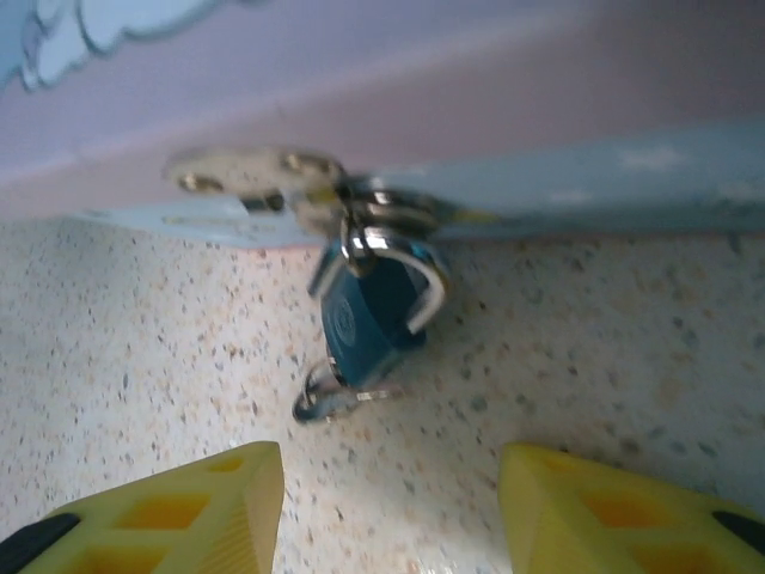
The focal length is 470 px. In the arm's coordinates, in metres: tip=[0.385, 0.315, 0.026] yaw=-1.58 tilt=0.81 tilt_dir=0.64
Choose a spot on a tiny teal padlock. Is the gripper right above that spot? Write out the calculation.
Tiny teal padlock: at (378, 311)
Where the gripper would land: (426, 454)
Error right in the picture ~ 0.005 m, after correcting for the viewing angle (in raw pixels, the point is left of the landing spot)
Error up in the picture ~ 0.029 m
Picture right, in the arm's axes = (cos(yaw), sin(yaw)) = (cos(-1.58), sin(-1.58)) = (-0.009, -1.000)
Picture up, in the arm's axes = (-sin(yaw), cos(yaw)) = (1.000, -0.009)
Move = error right * picture right + error up * picture up = 0.005 * (-0.009, -1.000) + 0.029 * (1.000, -0.009) = (0.029, -0.005) m
Goal = tip + move = (0.385, 0.315) + (0.029, -0.005) = (0.414, 0.310) m
Distance to move = sqrt(0.029**2 + (-0.005)**2) = 0.029 m
Lined up (within 0.02 m)? 0.029 >= 0.02, so no
